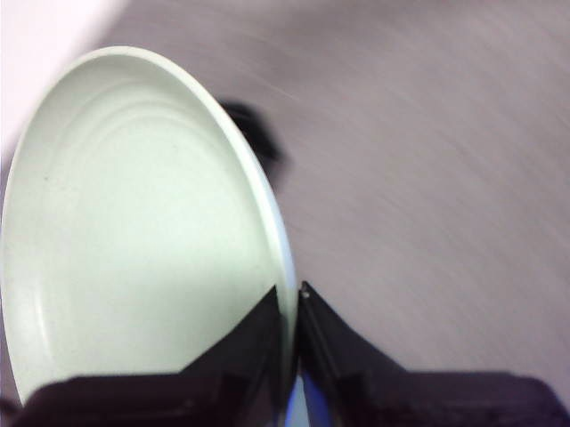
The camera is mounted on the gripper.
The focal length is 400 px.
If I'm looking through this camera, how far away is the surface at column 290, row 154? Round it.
About 0.42 m.
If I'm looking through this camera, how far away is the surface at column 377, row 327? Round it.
About 0.30 m.
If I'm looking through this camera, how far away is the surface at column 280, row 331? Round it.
About 0.11 m.
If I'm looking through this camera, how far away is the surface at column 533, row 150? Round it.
About 0.33 m.
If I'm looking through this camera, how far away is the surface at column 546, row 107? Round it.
About 0.34 m.
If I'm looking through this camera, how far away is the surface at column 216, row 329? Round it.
About 0.16 m.
